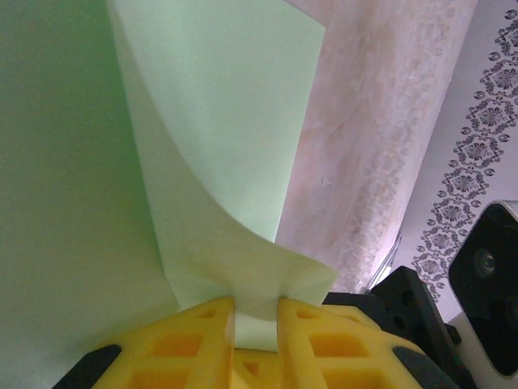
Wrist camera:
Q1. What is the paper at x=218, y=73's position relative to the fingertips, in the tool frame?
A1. Roughly 0.9 cm left, 6.5 cm up and 0.8 cm forward.

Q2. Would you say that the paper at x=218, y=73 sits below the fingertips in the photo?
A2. No.

